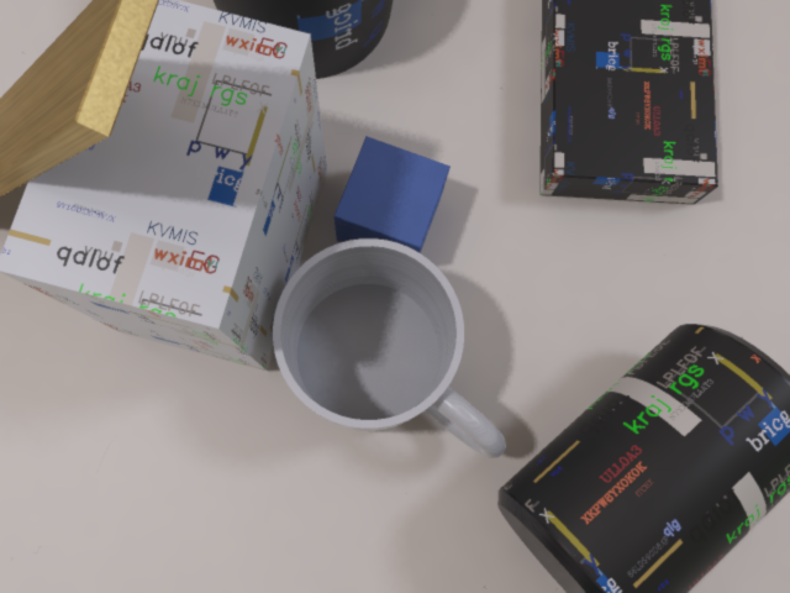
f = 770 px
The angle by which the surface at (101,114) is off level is 37°.
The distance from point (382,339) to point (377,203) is 6 cm.
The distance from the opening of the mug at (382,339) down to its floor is 6 cm.
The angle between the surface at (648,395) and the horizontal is 52°.
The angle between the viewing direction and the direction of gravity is 12°.
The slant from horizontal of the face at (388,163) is 0°.
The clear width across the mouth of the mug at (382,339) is 7 cm.
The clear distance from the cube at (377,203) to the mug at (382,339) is 1 cm.
